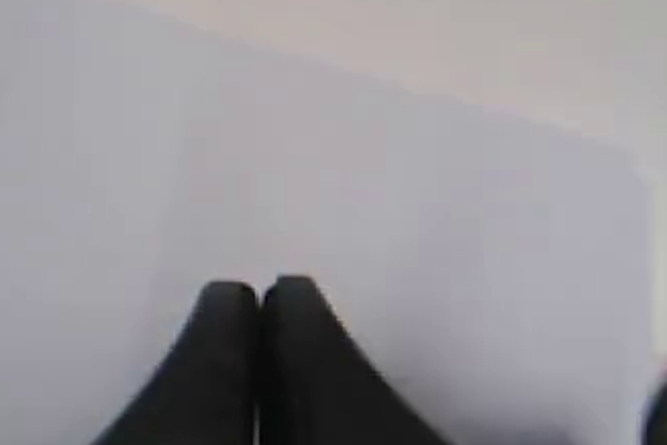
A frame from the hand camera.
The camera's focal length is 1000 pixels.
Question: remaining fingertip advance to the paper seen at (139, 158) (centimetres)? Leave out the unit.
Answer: 21.0

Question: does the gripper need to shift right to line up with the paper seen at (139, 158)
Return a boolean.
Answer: false

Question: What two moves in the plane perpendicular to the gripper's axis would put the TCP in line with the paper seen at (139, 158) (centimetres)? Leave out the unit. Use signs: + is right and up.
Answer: -3.9, -5.7

